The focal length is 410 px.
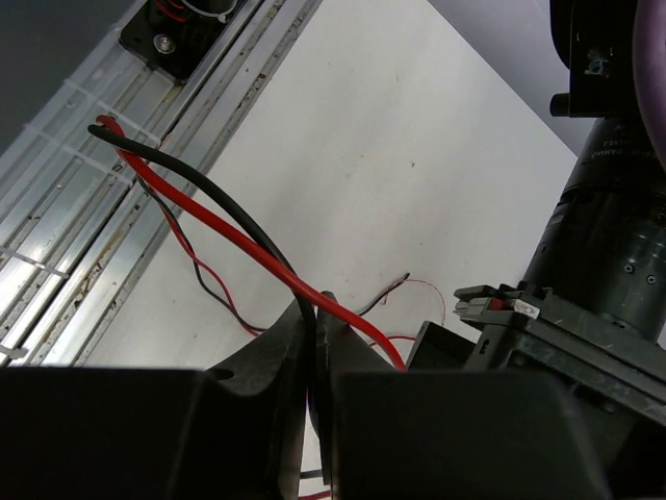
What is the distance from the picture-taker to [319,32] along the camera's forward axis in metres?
0.499

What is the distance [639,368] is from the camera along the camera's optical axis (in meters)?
0.136

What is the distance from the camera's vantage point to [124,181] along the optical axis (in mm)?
372

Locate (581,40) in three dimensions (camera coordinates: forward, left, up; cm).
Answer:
(15.5, -9.5, 8.3)

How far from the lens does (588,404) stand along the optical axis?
3.2 centimetres

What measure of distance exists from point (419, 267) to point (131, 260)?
333 mm

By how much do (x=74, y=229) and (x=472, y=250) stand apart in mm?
477

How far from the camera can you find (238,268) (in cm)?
41.1

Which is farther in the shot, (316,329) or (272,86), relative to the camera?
(272,86)

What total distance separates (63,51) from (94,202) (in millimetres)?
140

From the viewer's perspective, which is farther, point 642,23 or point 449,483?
point 642,23

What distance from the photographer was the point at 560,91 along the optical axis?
687mm

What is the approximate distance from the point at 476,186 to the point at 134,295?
0.470 meters

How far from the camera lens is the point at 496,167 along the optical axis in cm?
62.3

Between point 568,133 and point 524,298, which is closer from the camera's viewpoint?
point 524,298

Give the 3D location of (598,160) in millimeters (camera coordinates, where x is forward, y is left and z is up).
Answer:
(179, -118, 42)

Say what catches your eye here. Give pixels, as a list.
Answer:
- red cable (255, 250)
- black cable (223, 200)

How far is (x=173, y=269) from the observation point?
0.381m
